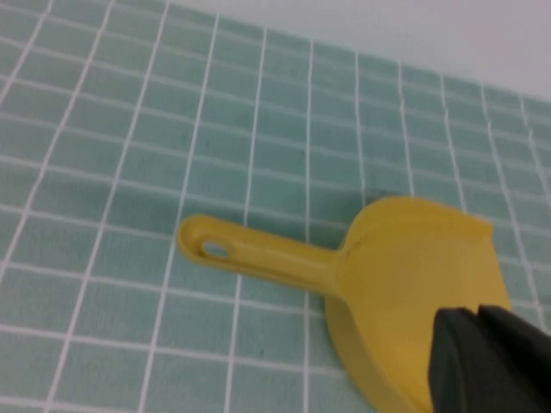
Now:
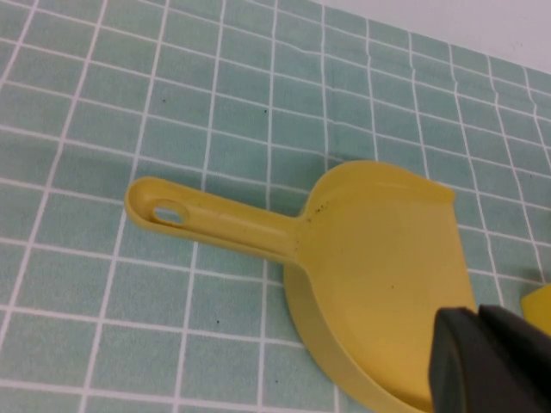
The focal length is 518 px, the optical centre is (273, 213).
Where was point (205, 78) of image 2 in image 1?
[246, 122]
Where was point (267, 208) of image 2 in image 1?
[307, 242]
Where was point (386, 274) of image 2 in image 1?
[428, 307]
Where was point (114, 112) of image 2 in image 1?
[163, 154]
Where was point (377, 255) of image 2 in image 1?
[417, 287]
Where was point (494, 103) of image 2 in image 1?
[529, 139]
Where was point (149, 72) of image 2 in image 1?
[194, 117]
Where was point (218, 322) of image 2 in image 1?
[262, 351]
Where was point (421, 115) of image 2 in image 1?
[456, 153]
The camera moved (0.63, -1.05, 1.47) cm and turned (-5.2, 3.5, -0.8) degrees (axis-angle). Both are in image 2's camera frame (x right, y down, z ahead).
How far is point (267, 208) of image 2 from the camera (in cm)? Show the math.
In image 1: (307, 242)
Lens distortion: small
With the camera's turn undone = (307, 242) rotated by (5.2, -3.5, 0.8) degrees = (275, 195)
Parallax in y = 195 - 208 = -13 px
Pixels from centre = 195 - 213 = -18 px
Depth = (focal length × move down - pixels from centre × move ahead) / parallax = (518 × (-1.05) - (-18) × 1.47) / (-13) = (-543.9 - (-26.46)) / (-13) = -517.44 / (-13) = 39.8 cm
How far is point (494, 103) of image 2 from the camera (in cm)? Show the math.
In image 1: (529, 139)
Lens distortion: small
With the camera's turn undone = (529, 139) rotated by (5.2, -3.5, 0.8) degrees = (496, 96)
Parallax in y = 96 - 103 = -7 px, too small to triangulate
Depth ≈ 57.6 cm
